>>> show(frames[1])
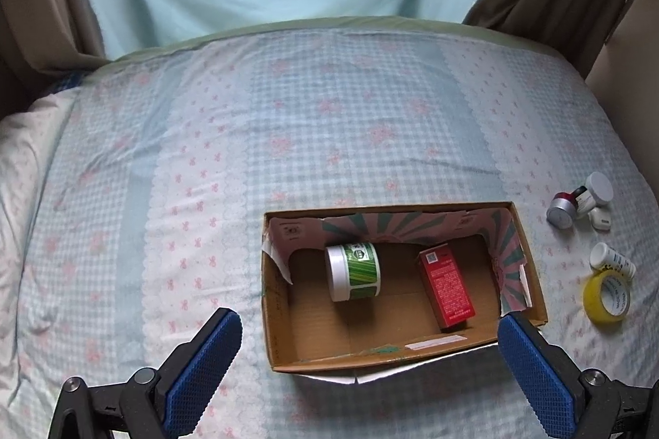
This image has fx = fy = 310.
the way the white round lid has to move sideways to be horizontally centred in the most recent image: left.
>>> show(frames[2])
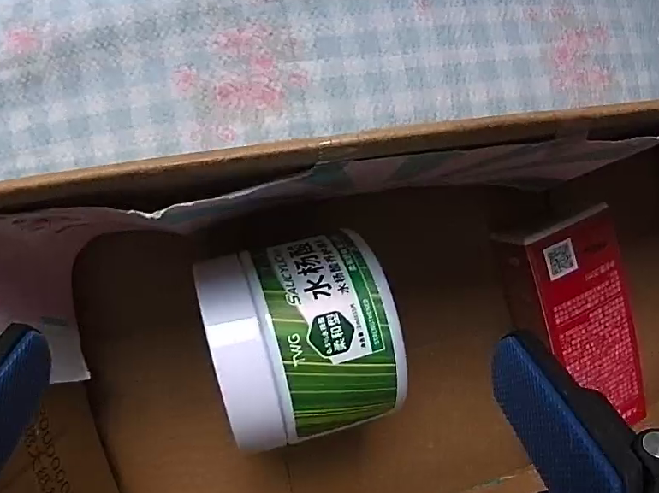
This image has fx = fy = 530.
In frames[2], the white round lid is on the left.
